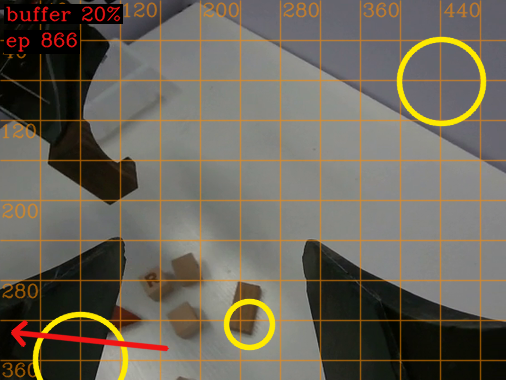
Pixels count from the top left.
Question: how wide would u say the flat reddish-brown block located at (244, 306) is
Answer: Roughly 0.031 m

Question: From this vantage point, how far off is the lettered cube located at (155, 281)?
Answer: Roughly 0.457 m

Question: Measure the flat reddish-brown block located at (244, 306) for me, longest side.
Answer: Roughly 0.060 m

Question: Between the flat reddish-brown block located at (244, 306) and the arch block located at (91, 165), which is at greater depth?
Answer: The flat reddish-brown block

